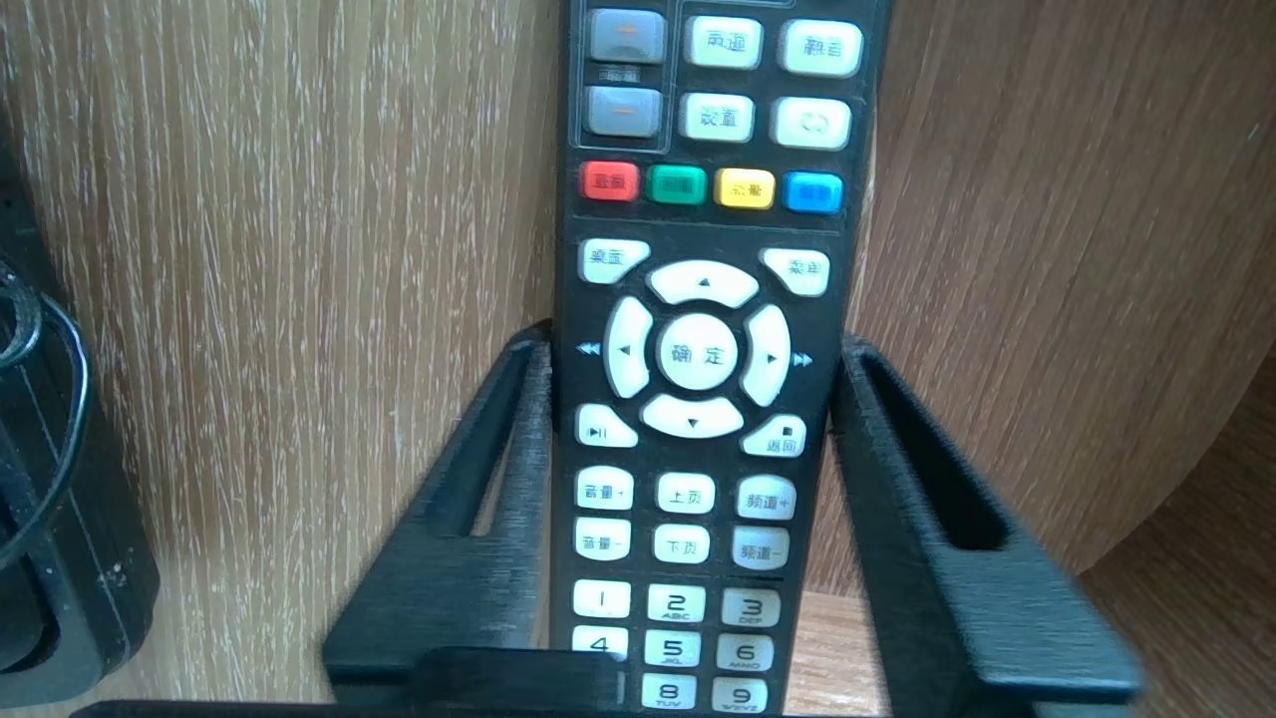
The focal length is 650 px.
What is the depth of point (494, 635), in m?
0.063
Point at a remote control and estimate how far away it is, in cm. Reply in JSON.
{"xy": [720, 88], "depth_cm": 9.3}
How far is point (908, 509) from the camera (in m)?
0.078
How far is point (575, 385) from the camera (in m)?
0.107
